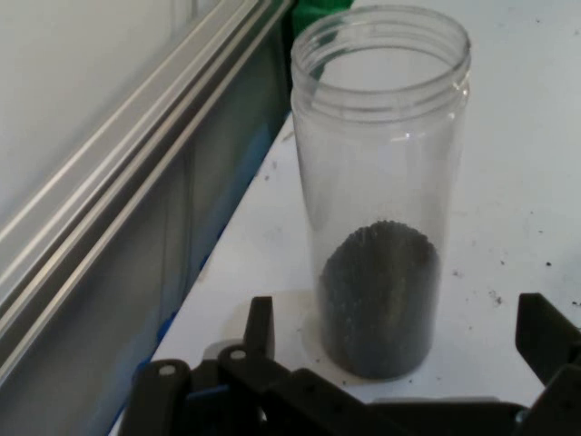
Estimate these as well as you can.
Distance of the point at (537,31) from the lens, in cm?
52.8 centimetres
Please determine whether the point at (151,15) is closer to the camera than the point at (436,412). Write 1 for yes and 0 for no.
0
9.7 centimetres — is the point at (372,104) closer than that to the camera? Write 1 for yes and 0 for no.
0
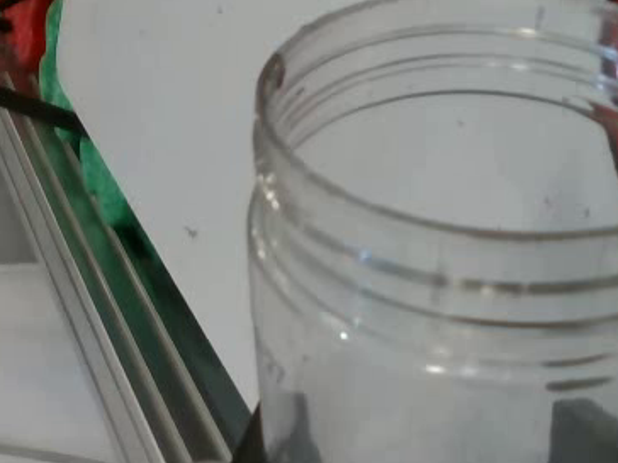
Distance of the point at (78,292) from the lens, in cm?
79.8 centimetres
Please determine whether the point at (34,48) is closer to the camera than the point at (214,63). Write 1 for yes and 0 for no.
0
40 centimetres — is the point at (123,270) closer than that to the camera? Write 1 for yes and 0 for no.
0
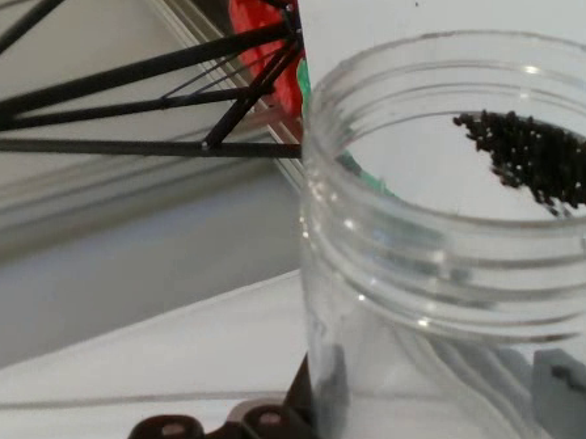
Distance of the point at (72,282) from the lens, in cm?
98.6 centimetres
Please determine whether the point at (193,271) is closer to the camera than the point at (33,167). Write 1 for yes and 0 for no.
1
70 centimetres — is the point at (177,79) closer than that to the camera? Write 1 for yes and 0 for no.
0
